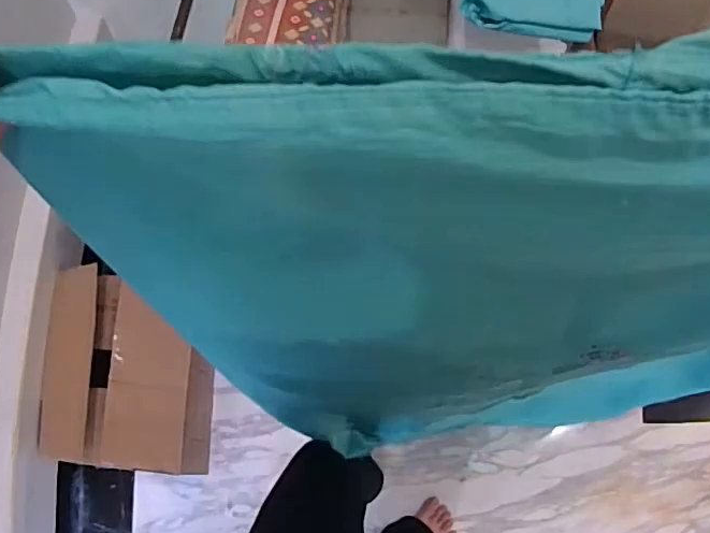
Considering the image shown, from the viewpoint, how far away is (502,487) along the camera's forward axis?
1385 mm

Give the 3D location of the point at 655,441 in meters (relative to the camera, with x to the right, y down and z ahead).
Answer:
(0.696, 0.423, 1.405)

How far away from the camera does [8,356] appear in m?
1.22

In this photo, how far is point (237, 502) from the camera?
1422mm

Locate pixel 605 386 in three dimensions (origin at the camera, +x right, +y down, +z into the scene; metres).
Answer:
(0.401, 0.198, 1.004)

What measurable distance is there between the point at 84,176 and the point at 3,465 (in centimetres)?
112.9

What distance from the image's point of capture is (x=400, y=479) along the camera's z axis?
1.43m

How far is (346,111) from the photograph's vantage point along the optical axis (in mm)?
213

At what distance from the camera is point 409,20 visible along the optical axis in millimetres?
1352

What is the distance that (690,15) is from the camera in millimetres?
1132

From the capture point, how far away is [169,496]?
142.8cm

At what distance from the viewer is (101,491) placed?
1.46 m

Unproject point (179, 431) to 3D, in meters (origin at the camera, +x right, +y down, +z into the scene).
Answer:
(-0.353, 0.330, 1.267)
